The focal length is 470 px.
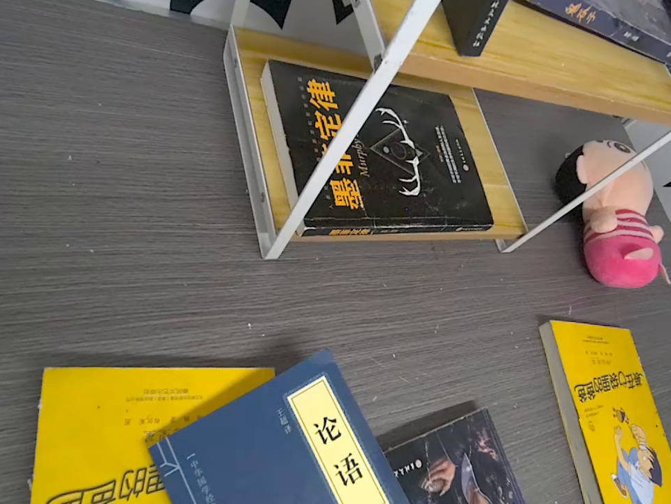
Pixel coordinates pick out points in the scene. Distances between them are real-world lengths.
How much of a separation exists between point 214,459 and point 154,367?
7.6cm

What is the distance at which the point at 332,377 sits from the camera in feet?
1.061

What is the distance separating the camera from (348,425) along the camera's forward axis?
0.314 meters

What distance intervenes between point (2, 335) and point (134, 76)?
0.752 feet

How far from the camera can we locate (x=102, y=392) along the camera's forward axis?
10.86 inches

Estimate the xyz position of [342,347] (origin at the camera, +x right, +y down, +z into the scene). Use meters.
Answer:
(0.006, 0.076, 0.384)

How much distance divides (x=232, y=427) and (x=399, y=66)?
0.725 feet

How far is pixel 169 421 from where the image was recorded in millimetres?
287

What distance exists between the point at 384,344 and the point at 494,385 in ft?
0.408

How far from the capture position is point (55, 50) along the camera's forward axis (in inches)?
15.32

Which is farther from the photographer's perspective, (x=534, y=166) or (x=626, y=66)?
(x=534, y=166)

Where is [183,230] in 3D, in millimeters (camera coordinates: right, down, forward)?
(-119, -15, 368)

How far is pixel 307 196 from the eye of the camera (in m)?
0.311

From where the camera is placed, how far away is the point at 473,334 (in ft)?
1.492

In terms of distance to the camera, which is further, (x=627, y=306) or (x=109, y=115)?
(x=627, y=306)

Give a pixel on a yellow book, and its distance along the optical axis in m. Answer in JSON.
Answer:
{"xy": [90, 457], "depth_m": 0.259}

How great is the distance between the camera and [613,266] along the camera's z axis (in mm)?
544

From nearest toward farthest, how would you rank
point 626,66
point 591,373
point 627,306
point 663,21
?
point 626,66 < point 663,21 < point 591,373 < point 627,306
